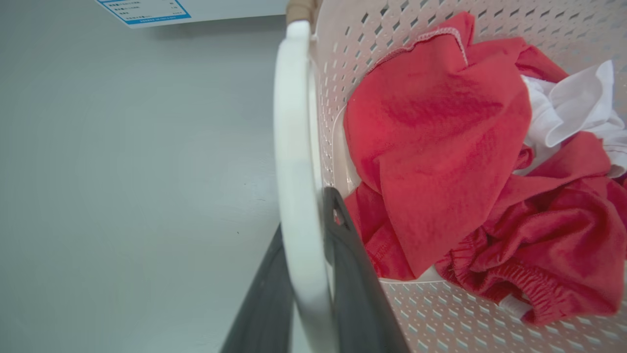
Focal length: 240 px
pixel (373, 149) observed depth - 0.176m
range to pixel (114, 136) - 0.223m
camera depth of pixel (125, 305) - 0.219m
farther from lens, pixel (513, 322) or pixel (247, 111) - pixel (247, 111)
